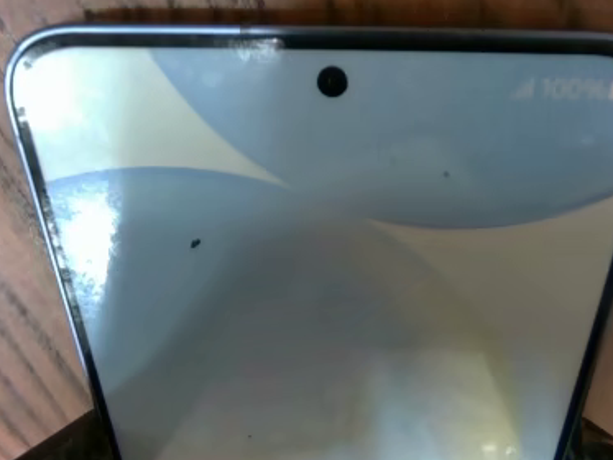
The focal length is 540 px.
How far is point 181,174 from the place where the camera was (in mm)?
67

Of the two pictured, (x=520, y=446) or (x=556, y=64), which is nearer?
(x=556, y=64)

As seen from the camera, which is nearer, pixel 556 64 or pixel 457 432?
pixel 556 64

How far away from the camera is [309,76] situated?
0.06m

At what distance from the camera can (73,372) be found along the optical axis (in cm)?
9.6

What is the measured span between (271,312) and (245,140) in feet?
0.08

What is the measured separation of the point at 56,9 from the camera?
0.227 feet

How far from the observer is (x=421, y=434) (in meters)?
0.08

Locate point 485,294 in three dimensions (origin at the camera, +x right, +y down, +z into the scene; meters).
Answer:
(0.024, 0.009, 0.070)

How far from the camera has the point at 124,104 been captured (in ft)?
0.21

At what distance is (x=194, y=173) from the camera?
0.220 feet

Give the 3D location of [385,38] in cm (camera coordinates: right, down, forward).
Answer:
(0.9, -2.2, 6.1)

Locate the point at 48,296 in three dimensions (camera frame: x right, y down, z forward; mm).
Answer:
(-42, 11, 89)

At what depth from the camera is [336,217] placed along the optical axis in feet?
0.22

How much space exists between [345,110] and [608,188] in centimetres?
3.4

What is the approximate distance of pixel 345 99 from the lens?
62 millimetres

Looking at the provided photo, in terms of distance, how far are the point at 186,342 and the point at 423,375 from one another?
0.113 feet

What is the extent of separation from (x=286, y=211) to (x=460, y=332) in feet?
0.10

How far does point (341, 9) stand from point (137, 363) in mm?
57

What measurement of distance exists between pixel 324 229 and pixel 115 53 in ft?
0.10
